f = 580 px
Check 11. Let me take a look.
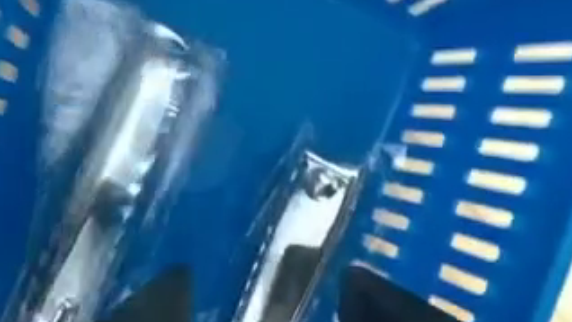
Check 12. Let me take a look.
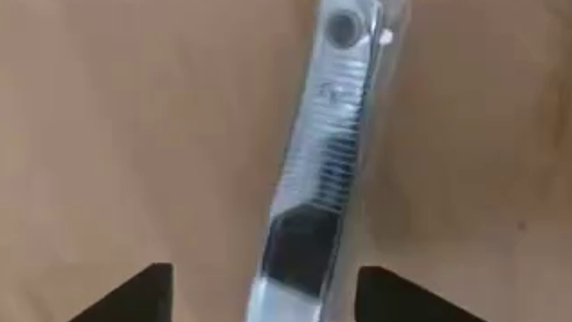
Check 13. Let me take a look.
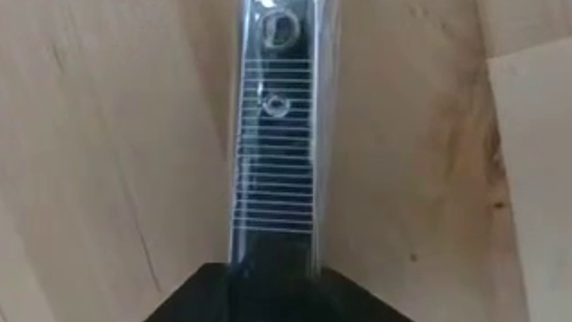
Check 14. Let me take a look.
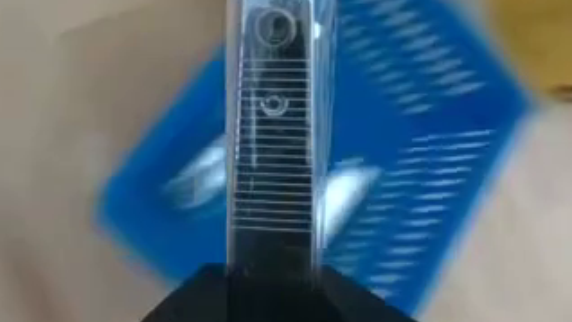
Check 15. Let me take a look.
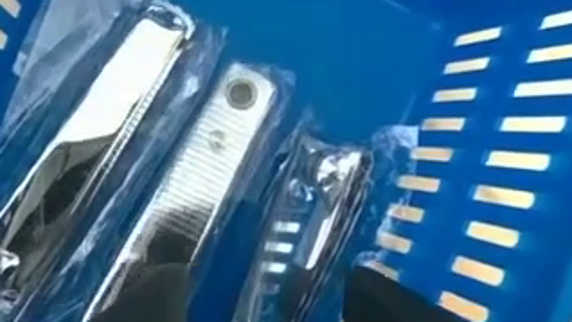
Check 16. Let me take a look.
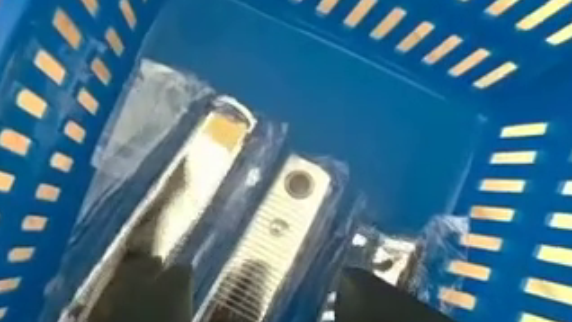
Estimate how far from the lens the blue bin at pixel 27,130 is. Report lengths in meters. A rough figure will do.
0.10 m
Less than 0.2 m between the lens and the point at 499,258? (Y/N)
Y
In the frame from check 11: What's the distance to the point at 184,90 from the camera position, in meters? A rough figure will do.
0.13 m
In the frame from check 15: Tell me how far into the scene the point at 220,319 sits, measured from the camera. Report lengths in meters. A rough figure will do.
0.13 m
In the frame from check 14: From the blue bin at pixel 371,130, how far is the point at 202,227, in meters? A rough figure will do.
0.10 m
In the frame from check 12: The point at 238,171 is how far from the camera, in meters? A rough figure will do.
0.13 m
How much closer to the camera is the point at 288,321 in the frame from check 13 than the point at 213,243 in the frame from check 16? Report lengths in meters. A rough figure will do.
0.03 m
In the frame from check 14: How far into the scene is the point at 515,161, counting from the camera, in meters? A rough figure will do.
0.33 m
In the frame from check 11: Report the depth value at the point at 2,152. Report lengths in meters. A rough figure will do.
0.12 m
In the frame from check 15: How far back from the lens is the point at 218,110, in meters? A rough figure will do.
0.13 m
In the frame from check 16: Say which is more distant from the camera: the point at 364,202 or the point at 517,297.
the point at 364,202
